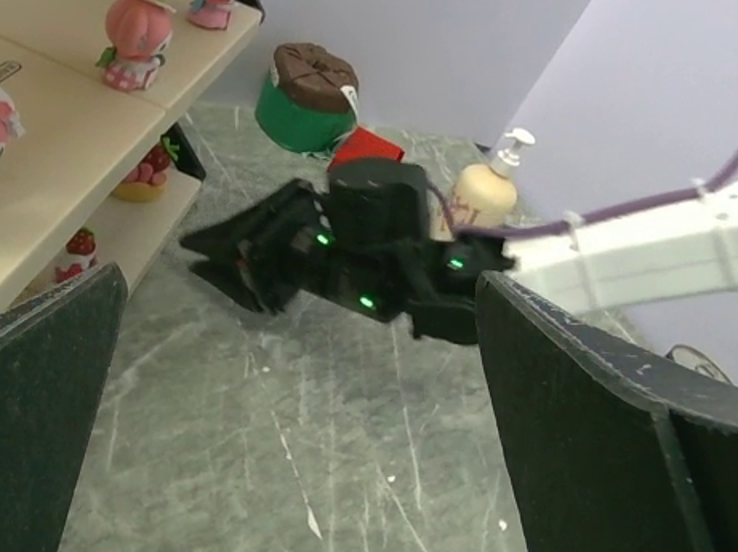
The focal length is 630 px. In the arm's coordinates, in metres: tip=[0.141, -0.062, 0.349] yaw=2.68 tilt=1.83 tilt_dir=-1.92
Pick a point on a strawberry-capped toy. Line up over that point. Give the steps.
Strawberry-capped toy: at (140, 31)
Going straight down, the gripper lands at: (173, 507)
Offset right in the image: about -0.085 m
Offset up in the image: about 0.241 m
Image right, in the arm's axes = (cos(yaw), sin(yaw)) = (cos(2.68), sin(2.68)) = (-0.895, 0.445)
Image up, in the arm's axes = (-sin(yaw), cos(yaw)) = (-0.445, -0.895)
Move = offset right * image right + offset up * image up = -0.085 * (-0.895, 0.445) + 0.241 * (-0.445, -0.895) = (-0.031, -0.254) m
Goal = tip + move = (0.141, -0.062) + (-0.031, -0.254) = (0.110, -0.316) m
Length of the move = sqrt((-0.031)^2 + (-0.254)^2) = 0.256 m
Lined up before the move (within 0.02 m)? 0.256 >= 0.02, so no
